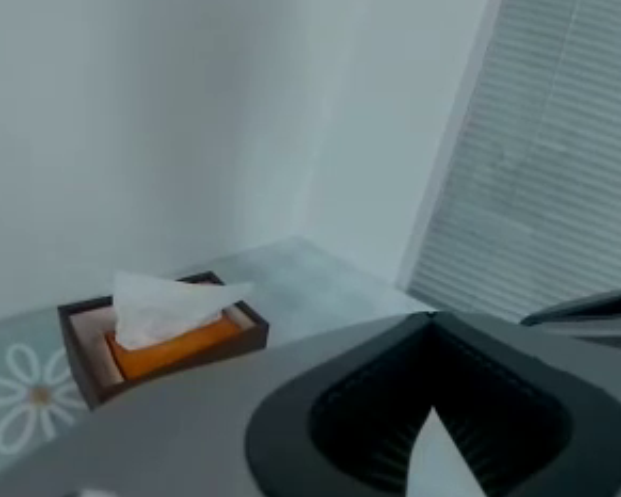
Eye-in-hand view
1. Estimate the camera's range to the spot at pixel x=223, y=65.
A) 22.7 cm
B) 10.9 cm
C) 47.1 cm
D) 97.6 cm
C
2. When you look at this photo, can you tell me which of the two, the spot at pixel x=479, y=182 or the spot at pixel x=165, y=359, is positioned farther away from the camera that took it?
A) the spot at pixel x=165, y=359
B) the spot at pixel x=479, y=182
B
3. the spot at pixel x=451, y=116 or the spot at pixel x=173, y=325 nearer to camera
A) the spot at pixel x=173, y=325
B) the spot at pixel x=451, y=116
A
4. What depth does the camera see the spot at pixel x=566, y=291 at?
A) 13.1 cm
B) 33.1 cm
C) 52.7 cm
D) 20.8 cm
C
